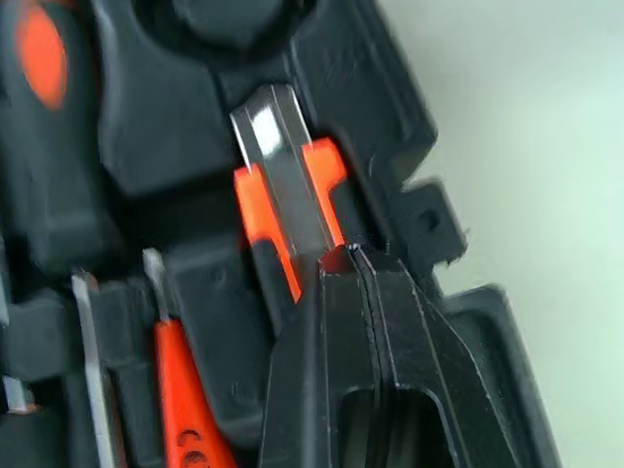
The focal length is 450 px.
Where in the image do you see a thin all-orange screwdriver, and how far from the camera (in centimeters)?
[186,417], 10.7 centimeters

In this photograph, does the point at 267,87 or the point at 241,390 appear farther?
the point at 267,87

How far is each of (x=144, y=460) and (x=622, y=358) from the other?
0.130 m

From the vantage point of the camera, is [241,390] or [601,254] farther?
[601,254]

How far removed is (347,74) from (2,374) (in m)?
0.119

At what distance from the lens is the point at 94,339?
0.112m

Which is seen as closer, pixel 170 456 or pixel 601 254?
pixel 170 456

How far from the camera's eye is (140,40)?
0.418 feet

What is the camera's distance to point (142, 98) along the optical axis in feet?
0.404

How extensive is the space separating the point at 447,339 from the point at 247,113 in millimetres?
86

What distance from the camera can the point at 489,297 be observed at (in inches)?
3.96

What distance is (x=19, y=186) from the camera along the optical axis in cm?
12.6

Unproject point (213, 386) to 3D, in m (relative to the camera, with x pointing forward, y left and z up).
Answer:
(0.107, 0.023, -0.037)

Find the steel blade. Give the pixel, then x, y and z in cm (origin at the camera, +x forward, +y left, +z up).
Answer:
[278, 156], at (12.0, 0.9, 2.0)

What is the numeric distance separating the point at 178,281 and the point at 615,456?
4.89 inches

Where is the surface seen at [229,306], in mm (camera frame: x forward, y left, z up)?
(110, 20, -18)

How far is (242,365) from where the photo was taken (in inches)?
4.22

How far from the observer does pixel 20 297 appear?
0.119m

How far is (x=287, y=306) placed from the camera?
10.8 centimetres
